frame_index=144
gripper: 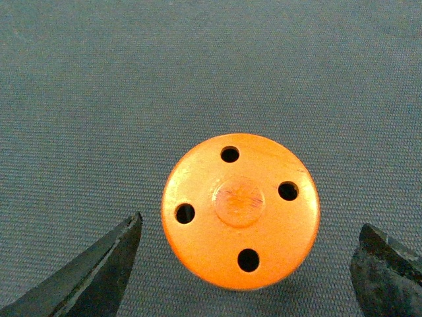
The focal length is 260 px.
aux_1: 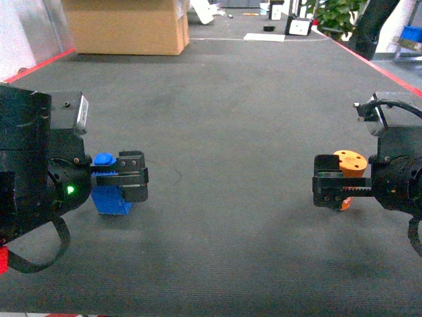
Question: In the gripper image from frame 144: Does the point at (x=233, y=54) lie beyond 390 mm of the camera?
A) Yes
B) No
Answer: B

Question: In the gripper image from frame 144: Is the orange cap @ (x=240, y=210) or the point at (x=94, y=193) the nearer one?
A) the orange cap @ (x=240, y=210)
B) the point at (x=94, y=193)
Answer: A

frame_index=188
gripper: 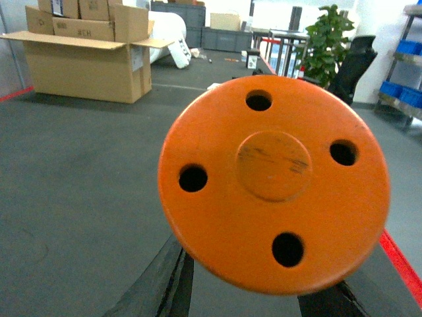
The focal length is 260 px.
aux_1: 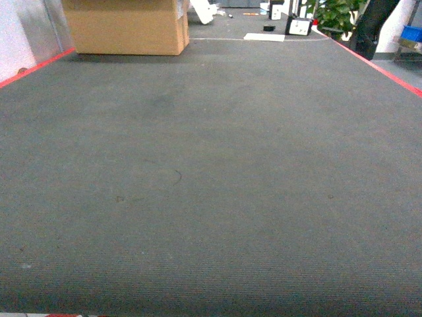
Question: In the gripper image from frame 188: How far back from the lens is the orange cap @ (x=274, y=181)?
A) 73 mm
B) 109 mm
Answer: A

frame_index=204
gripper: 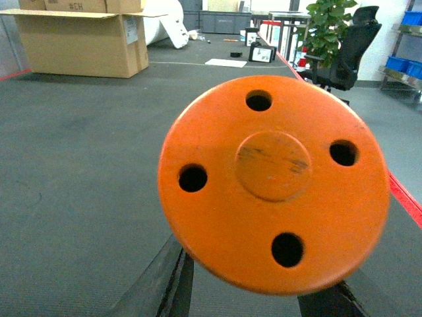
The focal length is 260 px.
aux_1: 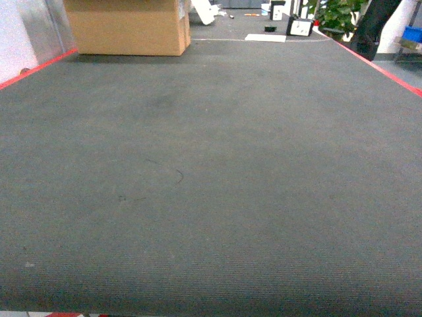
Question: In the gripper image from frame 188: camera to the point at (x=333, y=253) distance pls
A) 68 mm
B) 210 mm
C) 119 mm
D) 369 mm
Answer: A

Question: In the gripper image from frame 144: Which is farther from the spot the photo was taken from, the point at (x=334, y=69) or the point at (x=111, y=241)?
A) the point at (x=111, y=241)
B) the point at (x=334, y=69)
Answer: B

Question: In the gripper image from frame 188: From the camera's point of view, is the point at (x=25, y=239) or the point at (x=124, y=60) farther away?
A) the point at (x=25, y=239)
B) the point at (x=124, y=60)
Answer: B

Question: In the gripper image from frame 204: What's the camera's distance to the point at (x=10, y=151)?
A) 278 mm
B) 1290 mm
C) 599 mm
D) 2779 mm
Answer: C

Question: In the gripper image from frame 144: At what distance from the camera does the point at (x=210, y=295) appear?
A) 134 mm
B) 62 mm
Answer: A

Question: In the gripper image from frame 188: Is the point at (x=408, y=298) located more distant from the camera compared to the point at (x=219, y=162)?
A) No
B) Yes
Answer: B

